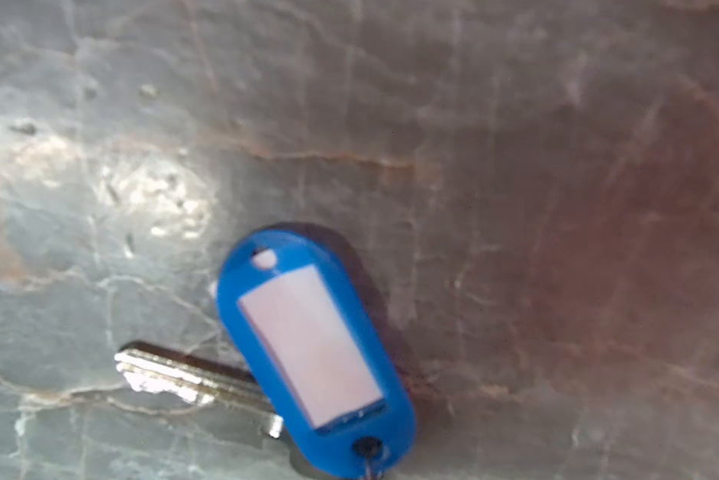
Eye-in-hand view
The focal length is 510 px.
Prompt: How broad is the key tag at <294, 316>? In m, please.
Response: 0.022 m

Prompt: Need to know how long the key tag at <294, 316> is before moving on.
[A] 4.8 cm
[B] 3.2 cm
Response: [A]

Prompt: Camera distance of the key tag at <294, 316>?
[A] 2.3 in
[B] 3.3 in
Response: [B]

